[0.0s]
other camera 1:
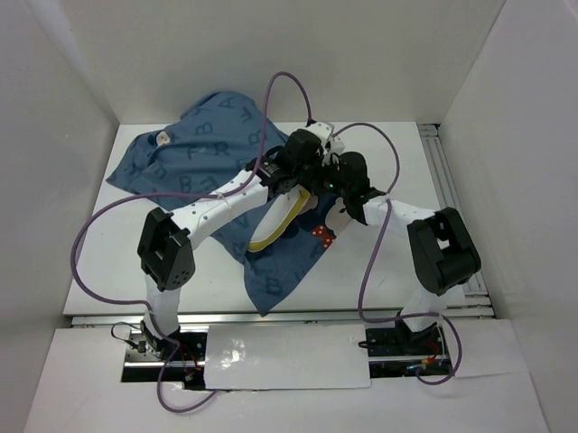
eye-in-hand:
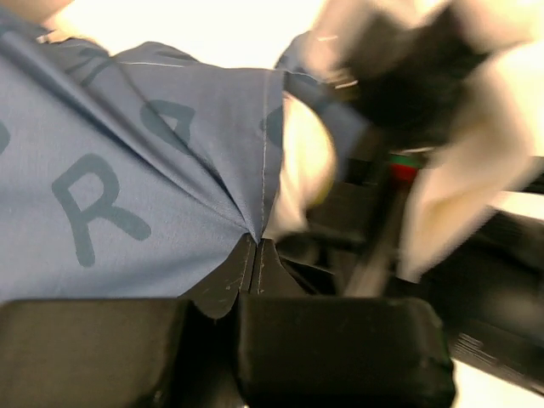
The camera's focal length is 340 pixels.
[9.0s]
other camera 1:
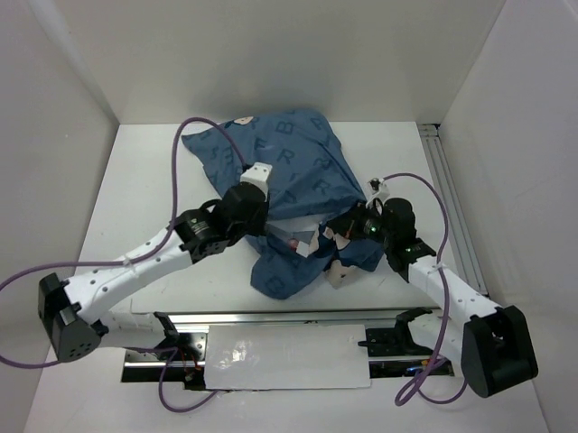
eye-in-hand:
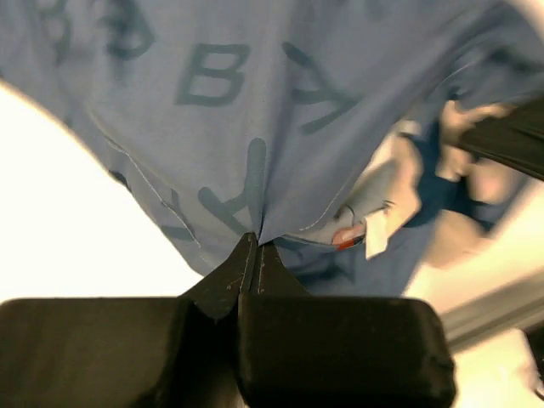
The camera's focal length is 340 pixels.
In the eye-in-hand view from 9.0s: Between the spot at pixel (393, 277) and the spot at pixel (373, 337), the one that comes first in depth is the spot at pixel (373, 337).
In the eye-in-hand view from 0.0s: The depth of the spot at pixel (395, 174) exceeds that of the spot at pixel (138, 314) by 7 centimeters.
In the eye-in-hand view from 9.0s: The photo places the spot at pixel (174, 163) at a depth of 22 centimeters.
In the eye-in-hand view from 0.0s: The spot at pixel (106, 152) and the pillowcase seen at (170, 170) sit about 4 centimeters from each other.
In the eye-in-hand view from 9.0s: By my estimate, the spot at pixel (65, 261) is 33 centimeters from the camera.
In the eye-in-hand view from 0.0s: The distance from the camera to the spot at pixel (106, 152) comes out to 18 centimeters.
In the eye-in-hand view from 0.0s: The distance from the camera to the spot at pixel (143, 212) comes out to 17 centimeters.
